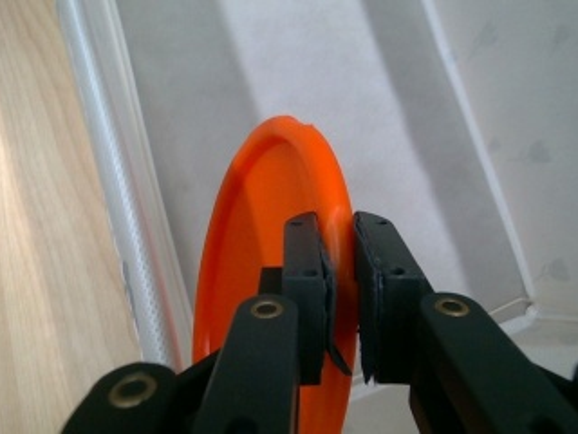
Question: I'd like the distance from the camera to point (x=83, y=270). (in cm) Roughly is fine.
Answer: I'd say 27 centimeters.

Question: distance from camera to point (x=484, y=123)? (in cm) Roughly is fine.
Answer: That's 33 centimeters.

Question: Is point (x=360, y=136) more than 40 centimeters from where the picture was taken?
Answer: No

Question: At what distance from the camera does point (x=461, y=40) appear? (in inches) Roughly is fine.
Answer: Point (x=461, y=40) sits about 13 inches away.

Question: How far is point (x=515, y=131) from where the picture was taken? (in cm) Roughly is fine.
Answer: 30 centimeters or so.

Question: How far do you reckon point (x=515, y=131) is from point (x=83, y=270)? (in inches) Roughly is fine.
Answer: About 13 inches, straight-line.

